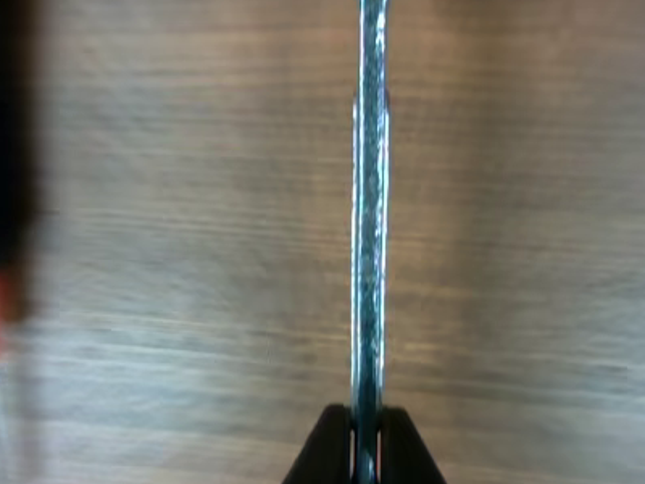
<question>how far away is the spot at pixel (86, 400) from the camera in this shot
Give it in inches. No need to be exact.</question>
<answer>6 in.</answer>
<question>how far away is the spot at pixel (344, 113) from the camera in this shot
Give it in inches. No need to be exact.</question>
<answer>4 in.</answer>
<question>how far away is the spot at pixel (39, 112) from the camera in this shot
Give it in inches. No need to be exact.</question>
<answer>5 in.</answer>
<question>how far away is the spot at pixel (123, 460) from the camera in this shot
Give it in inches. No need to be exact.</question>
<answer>6 in.</answer>
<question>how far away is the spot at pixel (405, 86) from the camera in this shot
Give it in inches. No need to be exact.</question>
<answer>4 in.</answer>
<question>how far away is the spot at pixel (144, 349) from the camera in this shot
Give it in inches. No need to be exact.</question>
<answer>5 in.</answer>
